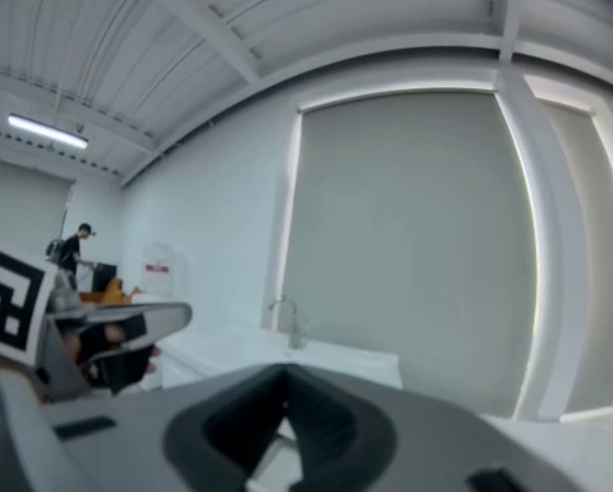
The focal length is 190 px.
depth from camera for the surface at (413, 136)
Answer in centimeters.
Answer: 110.7
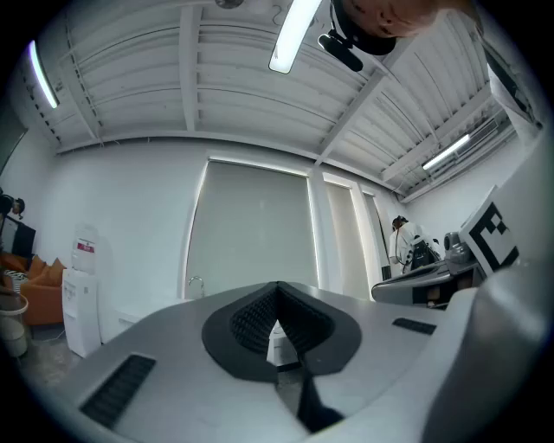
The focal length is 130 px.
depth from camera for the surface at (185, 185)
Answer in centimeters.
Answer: 125.6
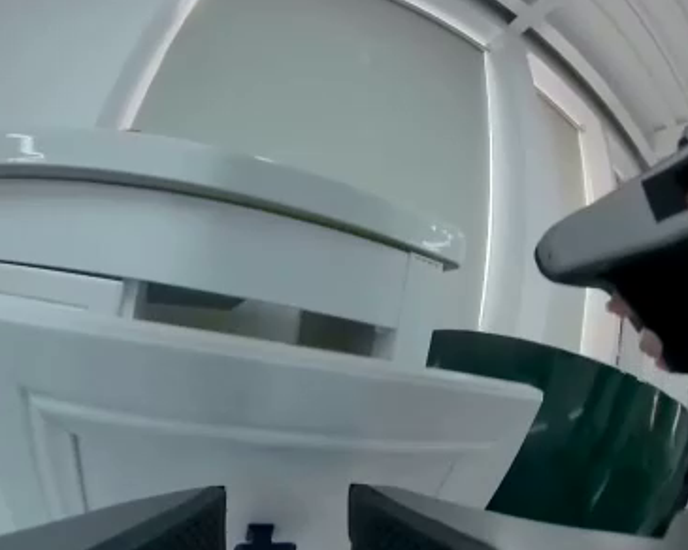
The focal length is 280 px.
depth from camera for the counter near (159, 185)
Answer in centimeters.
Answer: 25.1
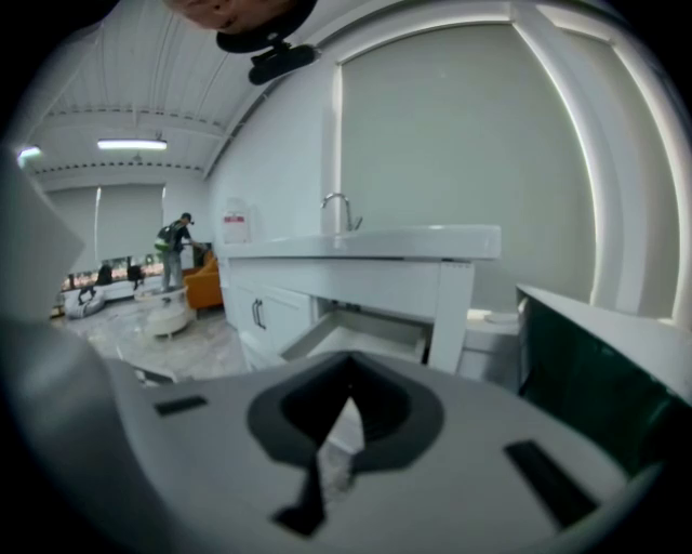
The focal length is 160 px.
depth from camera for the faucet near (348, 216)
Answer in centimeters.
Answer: 77.7
